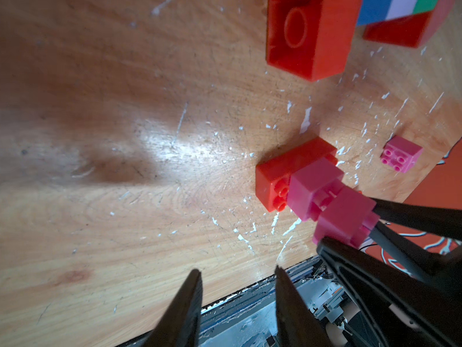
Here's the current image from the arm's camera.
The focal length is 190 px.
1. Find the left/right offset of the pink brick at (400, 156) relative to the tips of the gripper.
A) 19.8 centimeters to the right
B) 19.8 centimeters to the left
A)
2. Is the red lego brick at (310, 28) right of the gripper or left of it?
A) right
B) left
A)
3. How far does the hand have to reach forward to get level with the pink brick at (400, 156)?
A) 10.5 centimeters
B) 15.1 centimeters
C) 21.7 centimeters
B)
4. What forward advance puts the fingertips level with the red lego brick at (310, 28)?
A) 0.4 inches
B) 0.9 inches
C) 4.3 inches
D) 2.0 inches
B)
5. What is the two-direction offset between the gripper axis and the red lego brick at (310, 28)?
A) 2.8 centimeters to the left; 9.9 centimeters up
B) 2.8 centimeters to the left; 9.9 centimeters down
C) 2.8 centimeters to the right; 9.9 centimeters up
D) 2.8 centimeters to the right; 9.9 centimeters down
C)
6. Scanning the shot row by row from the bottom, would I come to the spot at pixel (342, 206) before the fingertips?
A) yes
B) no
B)
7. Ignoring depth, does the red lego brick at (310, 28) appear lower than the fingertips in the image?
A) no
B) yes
A)
